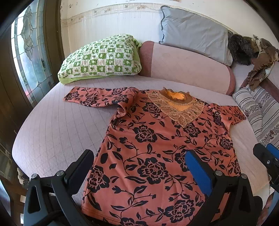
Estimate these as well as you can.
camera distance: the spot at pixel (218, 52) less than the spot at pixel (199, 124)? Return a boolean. False
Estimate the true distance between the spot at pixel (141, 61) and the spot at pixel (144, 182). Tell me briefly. Around 672mm.
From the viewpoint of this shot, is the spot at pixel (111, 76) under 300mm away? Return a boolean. False
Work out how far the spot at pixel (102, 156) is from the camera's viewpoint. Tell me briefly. Looks like 259mm.
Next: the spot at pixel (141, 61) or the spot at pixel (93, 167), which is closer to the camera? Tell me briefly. The spot at pixel (93, 167) is nearer.
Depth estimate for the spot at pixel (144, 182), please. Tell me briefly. I'd estimate 222mm.
